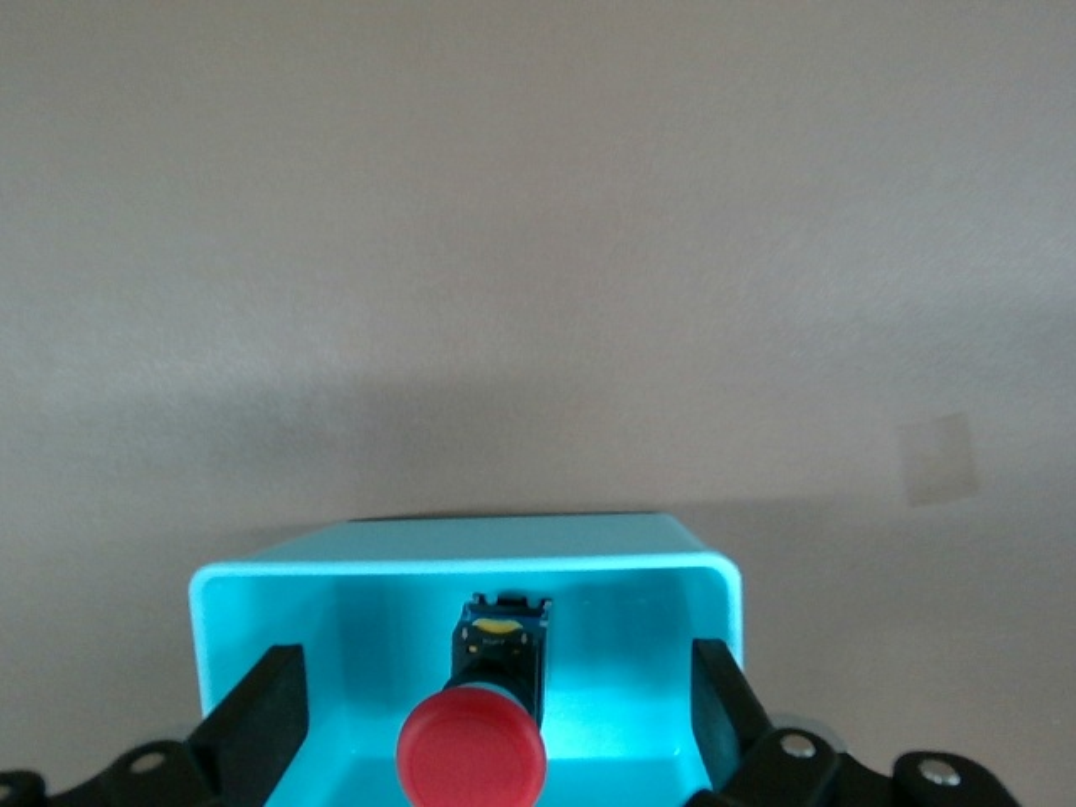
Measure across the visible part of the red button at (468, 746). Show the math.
True size ≈ 3.7 cm
Opposite edges: (397, 746), (543, 746)
Size in pixels = 543 - 397 = 146 px
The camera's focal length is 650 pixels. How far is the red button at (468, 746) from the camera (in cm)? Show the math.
Depth = focal length · true size / size in pixels = 650 · 3.7 / 146 = 16.5 cm
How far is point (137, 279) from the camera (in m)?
0.24
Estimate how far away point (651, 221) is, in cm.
22.3
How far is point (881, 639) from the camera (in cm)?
22.9
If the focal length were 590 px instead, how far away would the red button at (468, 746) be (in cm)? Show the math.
Depth = focal length · true size / size in pixels = 590 · 3.7 / 146 = 15.0 cm
